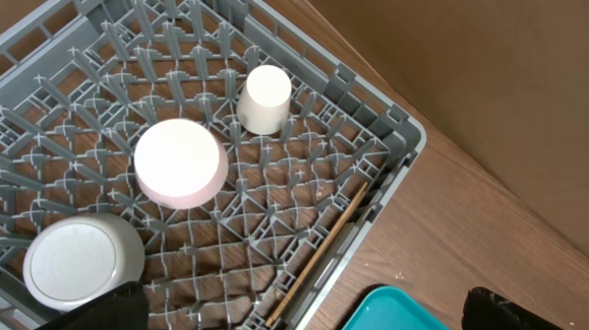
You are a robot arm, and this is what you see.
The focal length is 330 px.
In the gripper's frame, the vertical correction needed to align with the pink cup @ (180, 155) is 7 cm down.
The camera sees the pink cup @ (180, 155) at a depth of 40 cm.
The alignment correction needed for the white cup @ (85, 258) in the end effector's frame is 24 cm to the left and 15 cm down.
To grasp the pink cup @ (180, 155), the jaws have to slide left.
